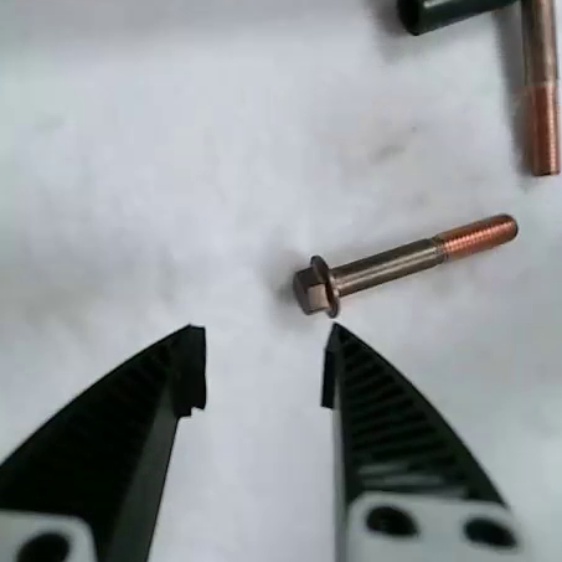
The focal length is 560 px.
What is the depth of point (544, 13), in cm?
18.3
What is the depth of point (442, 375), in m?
0.19
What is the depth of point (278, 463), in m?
0.19
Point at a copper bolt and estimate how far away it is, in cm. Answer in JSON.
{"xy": [320, 285], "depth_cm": 17.7}
